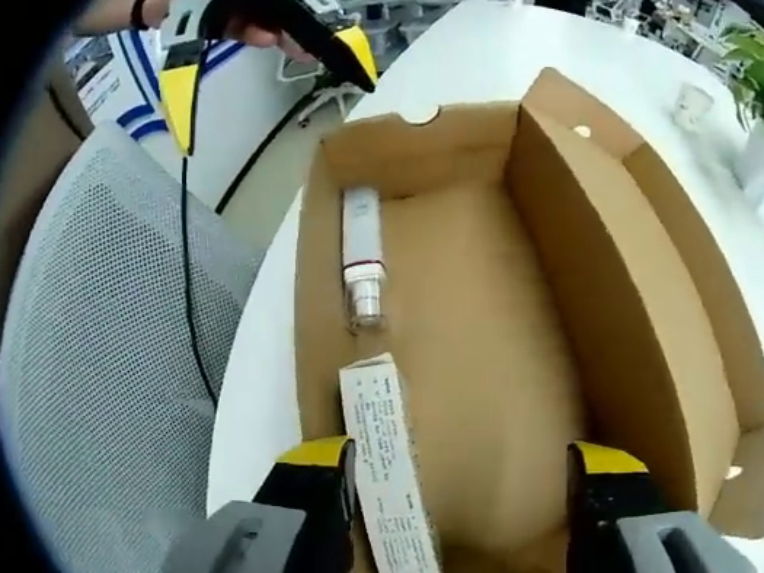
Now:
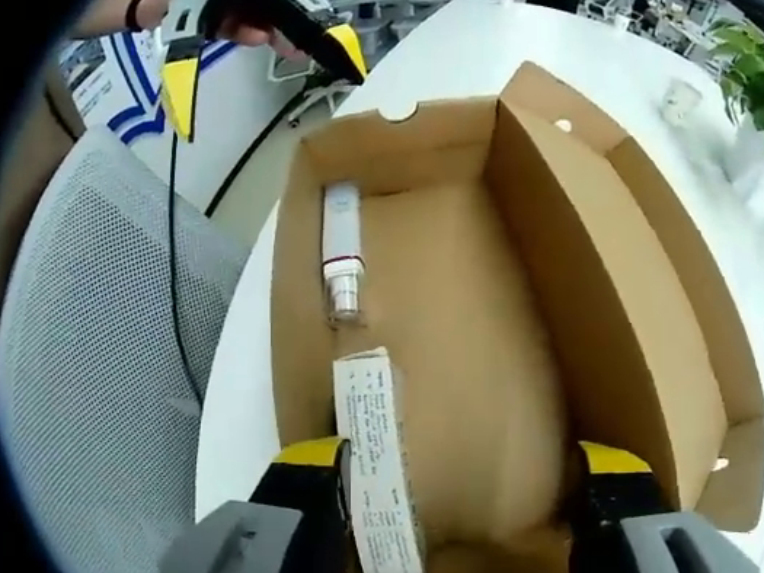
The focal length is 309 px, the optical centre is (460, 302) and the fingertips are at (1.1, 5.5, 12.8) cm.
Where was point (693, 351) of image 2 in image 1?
[707, 355]
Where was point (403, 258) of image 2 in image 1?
[423, 262]
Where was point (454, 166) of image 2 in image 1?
[473, 170]
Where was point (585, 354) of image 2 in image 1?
[606, 359]
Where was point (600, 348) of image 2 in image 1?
[621, 354]
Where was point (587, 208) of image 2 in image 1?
[608, 214]
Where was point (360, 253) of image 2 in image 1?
[381, 258]
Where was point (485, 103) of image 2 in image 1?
[506, 108]
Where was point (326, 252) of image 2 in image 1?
[347, 256]
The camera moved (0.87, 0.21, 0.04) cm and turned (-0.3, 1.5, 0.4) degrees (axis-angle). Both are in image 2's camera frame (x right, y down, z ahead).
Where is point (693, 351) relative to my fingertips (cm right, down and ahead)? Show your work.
Same point in image 1: (707, 355)
Lens distortion: too large to triangulate
Depth ≈ 17.3 cm
Right of the camera ≈ 16.7 cm
Down from the camera ≈ 3.5 cm
From the fingertips = (right, down, depth) − fingertips = (16.7, 3.5, 17.3) − (1.1, 5.5, 12.8) = (15.6, -2.0, 4.5) cm
Would the fingertips close on that exact spot? no
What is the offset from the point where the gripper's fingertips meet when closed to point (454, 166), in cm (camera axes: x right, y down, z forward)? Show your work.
Same point in image 1: (473, 170)
Lens distortion: too large to triangulate
Depth ≈ 24.6 cm
Right of the camera ≈ -0.5 cm
Down from the camera ≈ -11.6 cm
From the fingertips = (right, down, depth) − fingertips = (-0.5, -11.6, 24.6) − (1.1, 5.5, 12.8) = (-1.6, -17.1, 11.8) cm
Would the fingertips close on that exact spot? no
